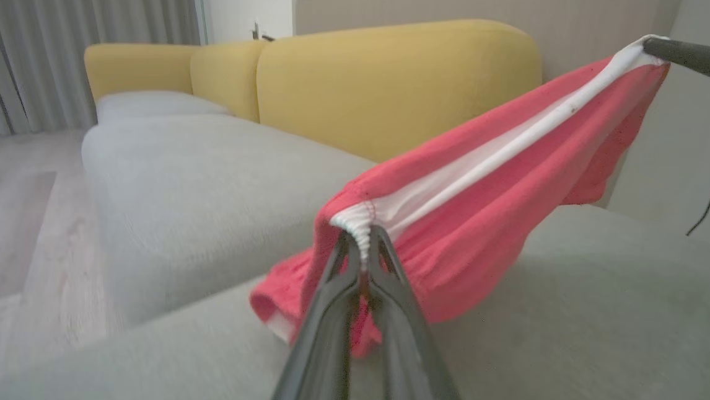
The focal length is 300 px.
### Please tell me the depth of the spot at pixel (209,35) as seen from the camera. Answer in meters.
approximately 2.741m

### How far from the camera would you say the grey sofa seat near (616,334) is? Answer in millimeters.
approximately 222mm

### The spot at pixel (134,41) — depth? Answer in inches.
approximately 106.5in

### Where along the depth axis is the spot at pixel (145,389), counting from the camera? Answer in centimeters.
approximately 18.0cm

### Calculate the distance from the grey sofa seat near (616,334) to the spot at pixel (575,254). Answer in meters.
approximately 0.133m

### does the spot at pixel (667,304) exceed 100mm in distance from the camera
yes

